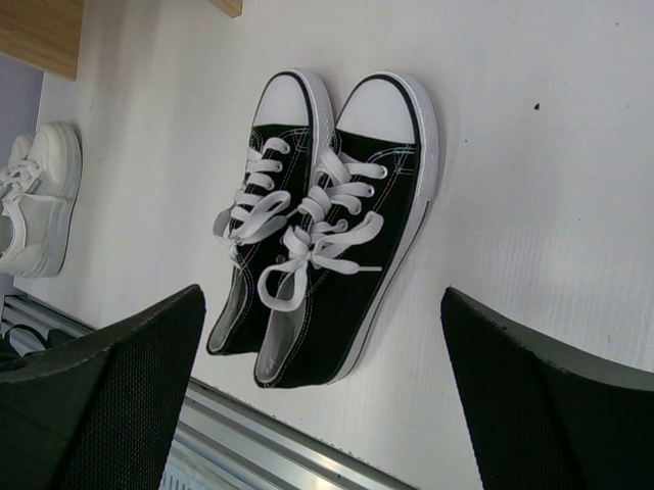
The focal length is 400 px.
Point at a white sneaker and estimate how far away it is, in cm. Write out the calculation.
Location: (42, 176)
Edges: (40, 128), (40, 276)
Size in pixels = 276 − 128 = 148 px
Physical size ≈ 22.7 cm
Depth = focal length × physical size / size in pixels = 400 × 22.7 / 148 = 61.4 cm
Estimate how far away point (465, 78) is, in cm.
29.4
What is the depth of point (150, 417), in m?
0.106
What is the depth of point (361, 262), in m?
0.276
